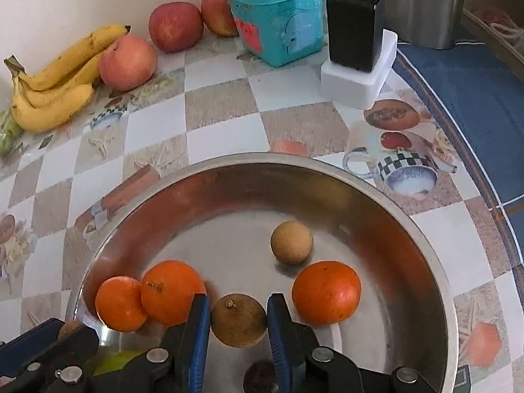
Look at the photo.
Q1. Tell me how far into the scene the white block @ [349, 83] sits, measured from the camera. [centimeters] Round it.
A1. Roughly 20 centimeters

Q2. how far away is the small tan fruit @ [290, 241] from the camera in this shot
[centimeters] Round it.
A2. Roughly 16 centimeters

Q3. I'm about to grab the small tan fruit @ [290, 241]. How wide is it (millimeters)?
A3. Roughly 25 millimeters

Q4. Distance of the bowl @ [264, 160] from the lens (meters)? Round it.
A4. Roughly 0.17 meters

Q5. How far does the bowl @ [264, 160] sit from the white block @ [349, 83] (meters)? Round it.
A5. Roughly 0.11 meters

